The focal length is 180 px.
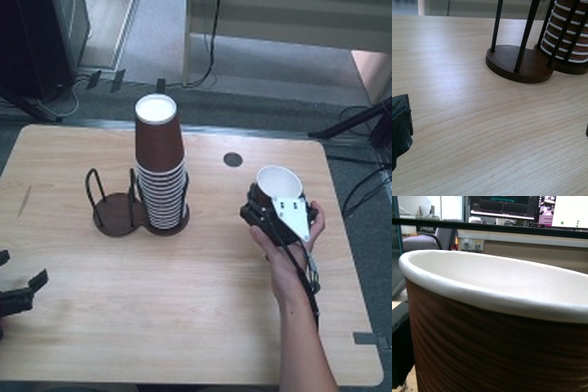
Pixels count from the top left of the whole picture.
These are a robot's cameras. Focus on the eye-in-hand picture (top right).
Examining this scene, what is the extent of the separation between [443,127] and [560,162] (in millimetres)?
108

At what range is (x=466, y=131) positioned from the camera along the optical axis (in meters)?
0.163

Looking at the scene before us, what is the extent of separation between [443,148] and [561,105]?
0.153 metres

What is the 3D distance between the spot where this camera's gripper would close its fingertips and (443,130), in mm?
72

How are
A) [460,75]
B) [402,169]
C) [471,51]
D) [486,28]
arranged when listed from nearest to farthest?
[402,169], [460,75], [471,51], [486,28]

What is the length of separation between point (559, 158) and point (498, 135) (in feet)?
0.187

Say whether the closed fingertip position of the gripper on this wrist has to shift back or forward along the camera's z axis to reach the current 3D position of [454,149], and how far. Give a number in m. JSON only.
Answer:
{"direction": "forward", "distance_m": 0.034}

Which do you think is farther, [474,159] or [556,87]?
[556,87]

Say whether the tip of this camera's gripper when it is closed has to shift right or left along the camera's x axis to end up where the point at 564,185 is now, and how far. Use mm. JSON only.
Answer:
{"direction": "right", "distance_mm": 54}

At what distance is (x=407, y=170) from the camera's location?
0.125 meters

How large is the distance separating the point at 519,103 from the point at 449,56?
138mm

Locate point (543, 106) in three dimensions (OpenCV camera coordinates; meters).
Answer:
(0.064, 0.010, 0.216)

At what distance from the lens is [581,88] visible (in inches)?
10.57

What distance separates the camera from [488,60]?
0.266 m

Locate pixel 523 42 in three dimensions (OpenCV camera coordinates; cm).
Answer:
(4.2, -6.9, 22.1)

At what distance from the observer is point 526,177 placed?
13.8cm

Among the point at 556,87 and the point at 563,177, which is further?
the point at 556,87

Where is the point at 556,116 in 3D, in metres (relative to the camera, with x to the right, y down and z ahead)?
(0.075, 0.021, 0.205)

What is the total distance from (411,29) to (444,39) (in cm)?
7.3

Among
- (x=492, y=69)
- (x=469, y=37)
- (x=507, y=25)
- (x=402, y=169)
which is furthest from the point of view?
(x=507, y=25)

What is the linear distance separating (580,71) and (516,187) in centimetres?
24.1

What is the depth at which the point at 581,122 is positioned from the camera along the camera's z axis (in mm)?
204

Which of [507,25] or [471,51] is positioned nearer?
[471,51]

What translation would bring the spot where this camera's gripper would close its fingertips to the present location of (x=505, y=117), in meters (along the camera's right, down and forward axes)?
(0.012, 0.018, 0.077)

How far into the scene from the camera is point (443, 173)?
128mm

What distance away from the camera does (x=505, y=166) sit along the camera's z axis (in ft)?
0.469

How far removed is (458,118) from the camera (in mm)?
174
